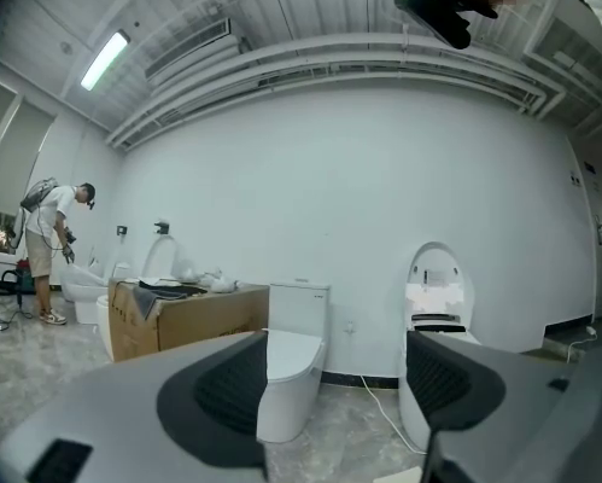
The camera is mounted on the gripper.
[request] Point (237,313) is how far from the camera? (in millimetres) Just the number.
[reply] 921
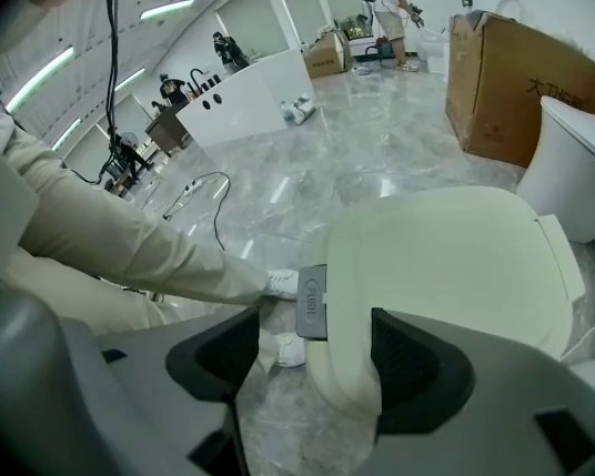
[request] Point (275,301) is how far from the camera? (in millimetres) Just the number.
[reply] 621
